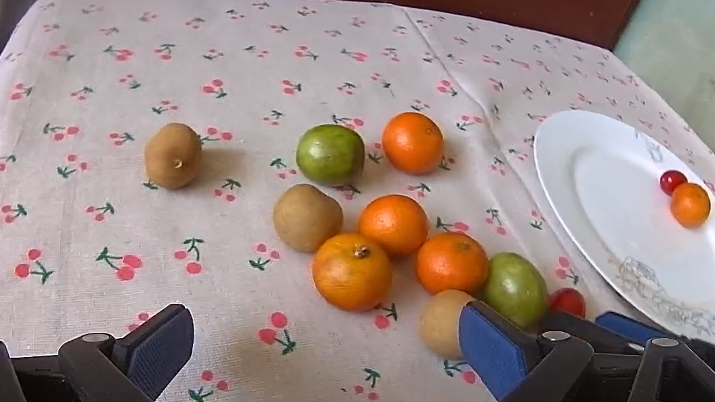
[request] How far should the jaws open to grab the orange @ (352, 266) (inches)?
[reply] About 1.2 in.
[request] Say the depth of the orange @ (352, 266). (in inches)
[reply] About 7.3 in.
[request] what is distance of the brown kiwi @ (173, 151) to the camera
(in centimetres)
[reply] About 20.6 cm.
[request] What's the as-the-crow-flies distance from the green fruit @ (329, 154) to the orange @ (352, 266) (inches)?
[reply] About 2.5 in.
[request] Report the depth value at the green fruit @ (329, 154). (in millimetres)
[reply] About 229 mm.
